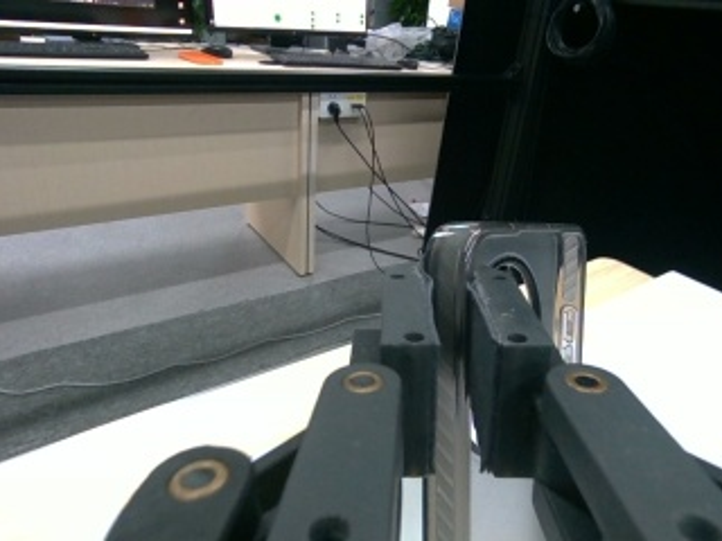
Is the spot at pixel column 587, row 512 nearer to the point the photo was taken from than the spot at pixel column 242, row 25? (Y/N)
Y.

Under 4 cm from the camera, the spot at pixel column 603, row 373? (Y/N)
N.

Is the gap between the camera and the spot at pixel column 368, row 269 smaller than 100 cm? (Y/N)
N.

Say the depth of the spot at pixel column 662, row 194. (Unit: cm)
114.3 cm.

